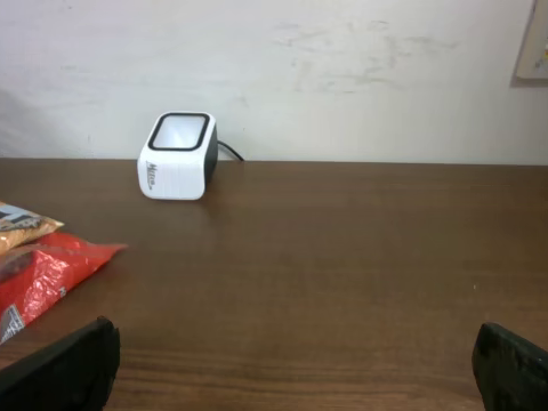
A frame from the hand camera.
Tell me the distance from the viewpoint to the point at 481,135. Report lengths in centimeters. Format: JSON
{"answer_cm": 59.1}
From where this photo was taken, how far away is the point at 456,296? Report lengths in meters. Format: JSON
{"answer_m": 0.341}
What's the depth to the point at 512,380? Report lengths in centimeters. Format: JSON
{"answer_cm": 7.6}
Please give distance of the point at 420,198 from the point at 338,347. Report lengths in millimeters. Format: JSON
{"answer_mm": 292}
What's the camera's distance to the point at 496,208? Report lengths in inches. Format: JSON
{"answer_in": 18.9}
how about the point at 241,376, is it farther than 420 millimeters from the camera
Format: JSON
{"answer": false}
